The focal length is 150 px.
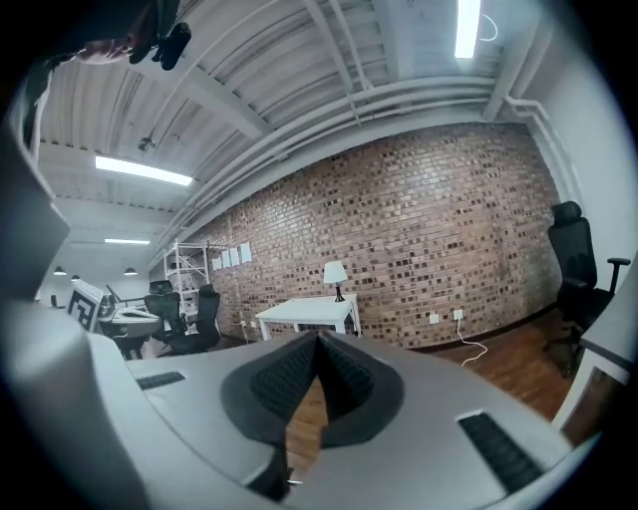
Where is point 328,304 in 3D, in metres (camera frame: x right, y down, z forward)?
(0.097, 0.453, 1.298)

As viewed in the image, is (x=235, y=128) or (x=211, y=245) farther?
(x=211, y=245)

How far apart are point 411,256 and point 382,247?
285mm

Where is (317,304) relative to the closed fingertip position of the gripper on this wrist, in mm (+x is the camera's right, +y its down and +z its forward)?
(6, 422, 1259)

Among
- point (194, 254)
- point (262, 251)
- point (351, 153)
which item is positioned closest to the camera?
point (351, 153)

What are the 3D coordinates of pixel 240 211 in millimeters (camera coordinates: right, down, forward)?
(-1218, -670, 2180)

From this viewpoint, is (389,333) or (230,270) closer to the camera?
(389,333)

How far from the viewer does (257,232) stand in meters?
2.01

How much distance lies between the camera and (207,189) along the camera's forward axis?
2066 mm

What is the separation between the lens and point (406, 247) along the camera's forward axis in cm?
128.2

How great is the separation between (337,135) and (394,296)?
6.256 feet

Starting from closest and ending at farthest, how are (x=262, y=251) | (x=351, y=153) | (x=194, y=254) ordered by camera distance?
(x=351, y=153), (x=262, y=251), (x=194, y=254)

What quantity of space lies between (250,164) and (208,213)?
1.70m

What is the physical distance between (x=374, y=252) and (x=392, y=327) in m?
0.77

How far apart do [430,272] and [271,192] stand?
208.3 centimetres

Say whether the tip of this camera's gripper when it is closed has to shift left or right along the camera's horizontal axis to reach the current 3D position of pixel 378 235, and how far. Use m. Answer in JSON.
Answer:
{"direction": "right", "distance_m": 0.596}

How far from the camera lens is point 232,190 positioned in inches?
88.87

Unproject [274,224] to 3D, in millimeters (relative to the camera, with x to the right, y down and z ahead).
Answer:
(-559, -381, 1889)

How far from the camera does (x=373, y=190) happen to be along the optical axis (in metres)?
1.40

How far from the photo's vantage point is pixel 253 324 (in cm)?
205.1

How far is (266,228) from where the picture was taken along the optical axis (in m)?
1.94

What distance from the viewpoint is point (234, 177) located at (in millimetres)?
1770

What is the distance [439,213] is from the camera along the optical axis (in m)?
1.15

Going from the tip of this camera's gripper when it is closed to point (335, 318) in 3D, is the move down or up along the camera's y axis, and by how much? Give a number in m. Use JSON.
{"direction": "down", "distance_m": 0.373}

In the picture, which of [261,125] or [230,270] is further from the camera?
[230,270]

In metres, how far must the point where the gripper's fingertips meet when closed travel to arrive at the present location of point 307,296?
1.65

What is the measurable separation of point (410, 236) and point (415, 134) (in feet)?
3.74
